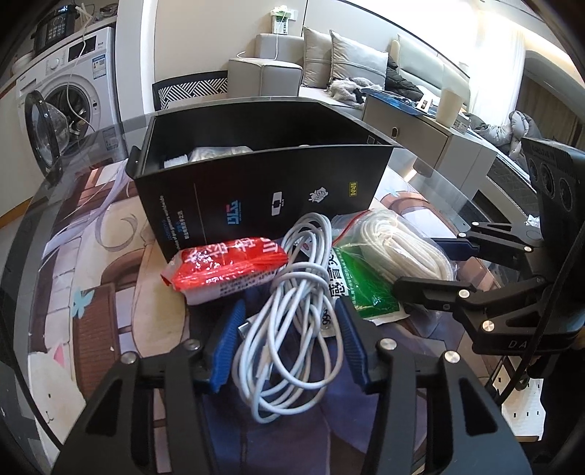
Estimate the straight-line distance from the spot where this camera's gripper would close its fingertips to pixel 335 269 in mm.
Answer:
36

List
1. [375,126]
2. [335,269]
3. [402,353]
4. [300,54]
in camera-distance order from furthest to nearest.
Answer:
[300,54] → [375,126] → [335,269] → [402,353]

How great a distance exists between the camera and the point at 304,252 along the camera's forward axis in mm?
148

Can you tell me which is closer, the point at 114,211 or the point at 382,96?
the point at 114,211

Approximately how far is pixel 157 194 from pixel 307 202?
0.099 m

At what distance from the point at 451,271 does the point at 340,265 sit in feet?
0.300

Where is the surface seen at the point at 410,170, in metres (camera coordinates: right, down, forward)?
(0.192, -0.117, 0.312)

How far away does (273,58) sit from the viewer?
1123 mm

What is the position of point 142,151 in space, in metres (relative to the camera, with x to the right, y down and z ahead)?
(-0.091, -0.056, 0.107)

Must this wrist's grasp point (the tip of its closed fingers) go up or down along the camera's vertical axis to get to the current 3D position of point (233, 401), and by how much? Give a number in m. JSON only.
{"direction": "down", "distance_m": 0.048}

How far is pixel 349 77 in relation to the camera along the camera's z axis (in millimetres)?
1080

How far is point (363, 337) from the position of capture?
8.1 cm

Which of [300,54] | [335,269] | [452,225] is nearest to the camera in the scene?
[335,269]

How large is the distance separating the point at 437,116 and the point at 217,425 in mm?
902

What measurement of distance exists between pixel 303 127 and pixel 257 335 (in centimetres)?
22.5

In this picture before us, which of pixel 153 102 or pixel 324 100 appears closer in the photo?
pixel 324 100

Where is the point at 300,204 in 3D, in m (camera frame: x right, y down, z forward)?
(0.007, -0.027, 0.156)

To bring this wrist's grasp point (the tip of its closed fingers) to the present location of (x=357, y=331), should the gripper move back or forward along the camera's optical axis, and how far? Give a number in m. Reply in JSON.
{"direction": "back", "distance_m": 0.045}

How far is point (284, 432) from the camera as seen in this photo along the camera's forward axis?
8.5cm

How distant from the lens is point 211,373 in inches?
2.51

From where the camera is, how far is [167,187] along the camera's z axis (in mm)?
100

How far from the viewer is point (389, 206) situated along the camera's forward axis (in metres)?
0.225

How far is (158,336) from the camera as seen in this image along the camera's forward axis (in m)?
0.110

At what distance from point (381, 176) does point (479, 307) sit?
5.09 inches

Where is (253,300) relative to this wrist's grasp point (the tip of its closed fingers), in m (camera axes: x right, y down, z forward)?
(-0.023, 0.001, 0.005)

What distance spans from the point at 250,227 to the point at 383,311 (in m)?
0.106

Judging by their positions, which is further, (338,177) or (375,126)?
(375,126)
